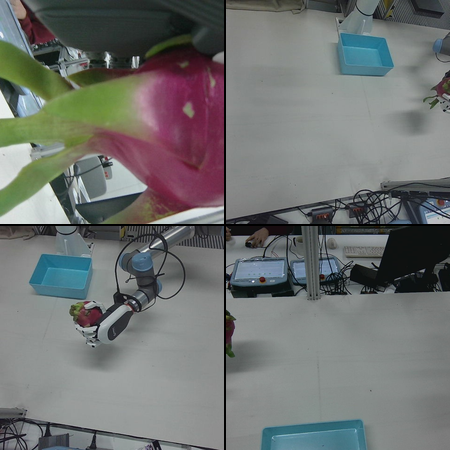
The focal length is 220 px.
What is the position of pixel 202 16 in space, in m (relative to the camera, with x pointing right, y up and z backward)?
(0.027, 0.028, -0.062)

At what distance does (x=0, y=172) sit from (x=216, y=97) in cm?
51.9

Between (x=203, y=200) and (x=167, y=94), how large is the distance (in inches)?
1.89

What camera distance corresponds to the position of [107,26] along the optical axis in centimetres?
7.6

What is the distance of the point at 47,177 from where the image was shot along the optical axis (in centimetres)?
11.9

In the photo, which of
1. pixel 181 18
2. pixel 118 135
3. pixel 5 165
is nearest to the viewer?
pixel 181 18

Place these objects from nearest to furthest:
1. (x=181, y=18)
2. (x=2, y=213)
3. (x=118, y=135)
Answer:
(x=181, y=18) → (x=118, y=135) → (x=2, y=213)

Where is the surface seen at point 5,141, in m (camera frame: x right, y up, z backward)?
(-0.052, -0.015, -0.109)

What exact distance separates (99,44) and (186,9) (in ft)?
0.123

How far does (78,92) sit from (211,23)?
53 millimetres

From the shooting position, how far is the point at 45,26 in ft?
0.273

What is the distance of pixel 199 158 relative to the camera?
79 mm

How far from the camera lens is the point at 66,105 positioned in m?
0.087

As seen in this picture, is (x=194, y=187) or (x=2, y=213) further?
(x=2, y=213)

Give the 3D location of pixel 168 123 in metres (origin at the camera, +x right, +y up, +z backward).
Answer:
(0.020, -0.004, -0.077)

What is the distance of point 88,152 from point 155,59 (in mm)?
56

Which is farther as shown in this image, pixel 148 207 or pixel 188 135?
pixel 148 207

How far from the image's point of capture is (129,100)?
81 millimetres

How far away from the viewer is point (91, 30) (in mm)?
80

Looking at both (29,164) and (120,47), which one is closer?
(120,47)

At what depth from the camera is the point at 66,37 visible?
8.8 cm

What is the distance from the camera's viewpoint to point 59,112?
0.088 m
